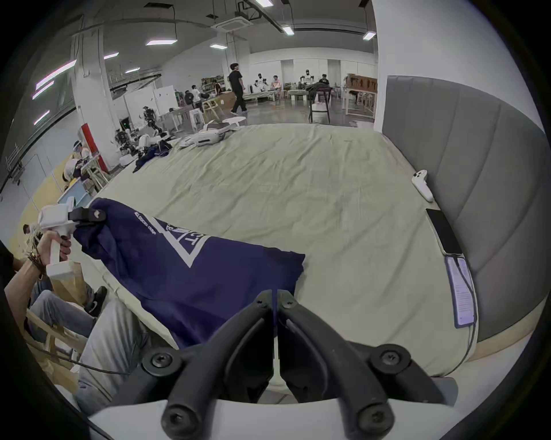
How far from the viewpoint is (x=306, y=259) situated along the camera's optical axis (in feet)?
0.930

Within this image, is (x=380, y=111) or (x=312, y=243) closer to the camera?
(x=312, y=243)

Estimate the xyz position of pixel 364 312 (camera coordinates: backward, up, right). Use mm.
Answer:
(-203, -143, 139)

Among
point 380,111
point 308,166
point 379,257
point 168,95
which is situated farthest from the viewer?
point 168,95

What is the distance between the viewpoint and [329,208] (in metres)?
0.364

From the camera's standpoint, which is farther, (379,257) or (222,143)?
(222,143)

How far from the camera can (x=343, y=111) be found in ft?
11.688

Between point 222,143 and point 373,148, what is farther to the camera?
point 222,143

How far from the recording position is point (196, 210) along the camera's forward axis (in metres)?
0.410

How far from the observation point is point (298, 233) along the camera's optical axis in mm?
326

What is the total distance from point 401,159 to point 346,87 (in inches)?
156.31

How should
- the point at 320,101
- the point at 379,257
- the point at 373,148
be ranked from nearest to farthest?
the point at 379,257, the point at 373,148, the point at 320,101

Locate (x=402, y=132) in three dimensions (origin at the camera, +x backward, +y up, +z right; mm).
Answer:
(-523, 402, 581)

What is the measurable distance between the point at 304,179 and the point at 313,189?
0.054 metres

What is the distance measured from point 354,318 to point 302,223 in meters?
0.211

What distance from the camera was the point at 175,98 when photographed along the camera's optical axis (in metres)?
3.890

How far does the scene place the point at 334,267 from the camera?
10.46 inches

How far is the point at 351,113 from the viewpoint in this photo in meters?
3.376

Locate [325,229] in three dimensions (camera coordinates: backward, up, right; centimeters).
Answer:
(-32.5, -1.9, 10.2)

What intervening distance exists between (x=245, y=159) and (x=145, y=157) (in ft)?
2.793

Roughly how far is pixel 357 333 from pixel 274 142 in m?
0.736

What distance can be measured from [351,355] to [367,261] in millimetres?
260

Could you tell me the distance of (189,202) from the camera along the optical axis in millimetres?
441
